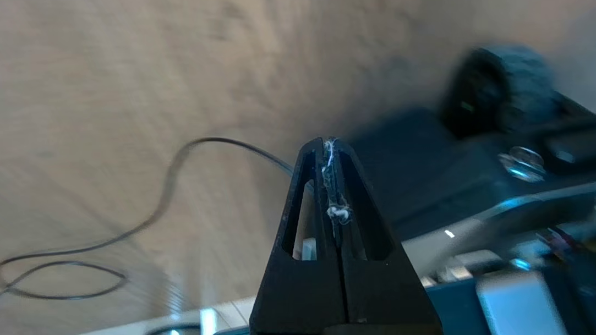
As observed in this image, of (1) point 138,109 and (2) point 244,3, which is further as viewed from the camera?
(1) point 138,109

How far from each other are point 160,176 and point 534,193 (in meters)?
0.497

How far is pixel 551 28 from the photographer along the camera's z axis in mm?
488

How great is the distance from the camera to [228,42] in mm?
412

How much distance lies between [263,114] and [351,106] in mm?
131

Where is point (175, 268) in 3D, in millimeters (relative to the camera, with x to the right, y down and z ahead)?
(-277, 229, 807)

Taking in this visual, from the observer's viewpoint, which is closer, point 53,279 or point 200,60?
point 200,60

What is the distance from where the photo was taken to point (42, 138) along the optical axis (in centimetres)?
46.8

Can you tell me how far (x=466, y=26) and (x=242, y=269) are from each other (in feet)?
2.312

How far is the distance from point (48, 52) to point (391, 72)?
0.414 metres

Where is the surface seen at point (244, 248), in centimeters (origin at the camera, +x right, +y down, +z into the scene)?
(-12.1, 18.4, 80.5)

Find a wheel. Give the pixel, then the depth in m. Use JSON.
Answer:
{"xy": [497, 92], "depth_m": 0.431}

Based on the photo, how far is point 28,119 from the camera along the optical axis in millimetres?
441

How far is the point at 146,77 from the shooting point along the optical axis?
0.427 metres

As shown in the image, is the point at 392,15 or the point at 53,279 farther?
the point at 53,279

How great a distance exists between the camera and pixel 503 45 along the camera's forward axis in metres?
0.495

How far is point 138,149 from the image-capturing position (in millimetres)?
515

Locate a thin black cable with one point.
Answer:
(108, 240)

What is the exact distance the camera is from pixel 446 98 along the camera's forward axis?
0.550m
